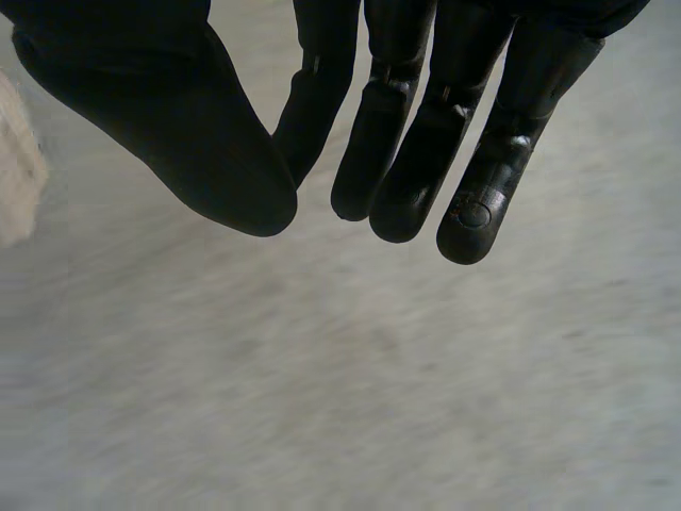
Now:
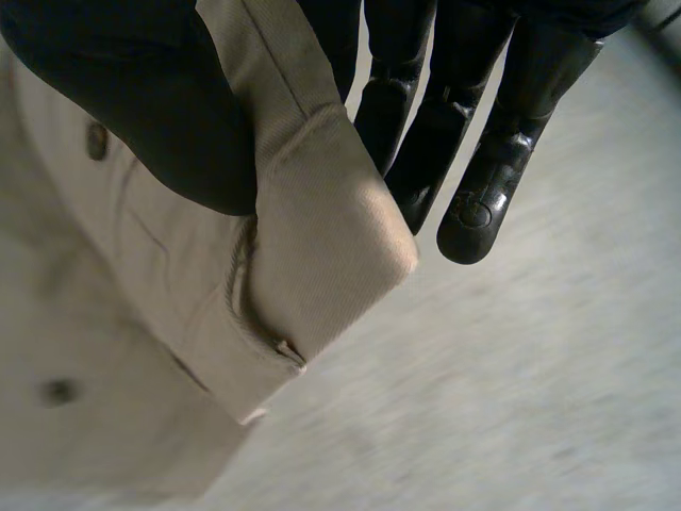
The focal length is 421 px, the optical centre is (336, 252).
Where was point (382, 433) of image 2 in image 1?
[407, 331]
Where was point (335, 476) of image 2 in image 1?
[367, 371]
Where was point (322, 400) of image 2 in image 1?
[349, 308]
